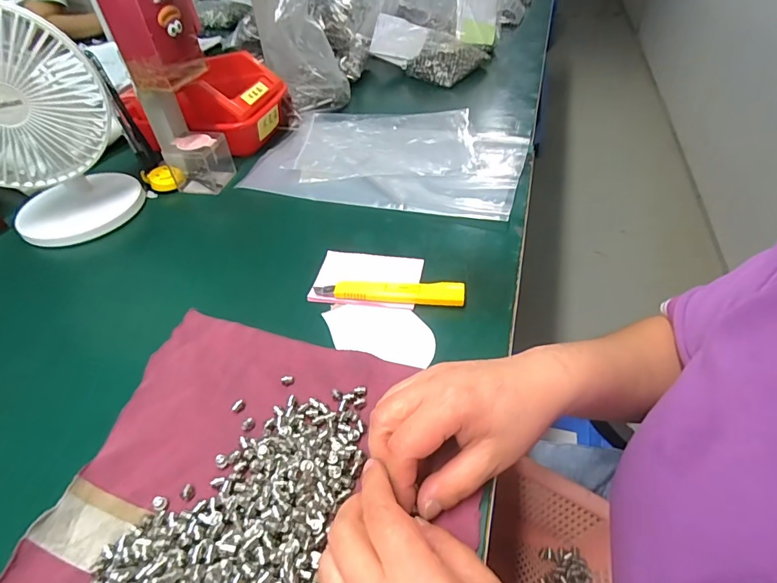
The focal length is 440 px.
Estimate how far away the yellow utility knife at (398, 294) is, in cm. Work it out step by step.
Opposite edges: (314, 287), (466, 294)
Physical size parallel to the image plane ~ 13.3 cm
Size in the image = sqrt((466 - 314)**2 + (294 - 287)**2) = 152 px
Depth = focal length * physical size / size in the image = 440 * 13.3 / 152 = 38.5 cm
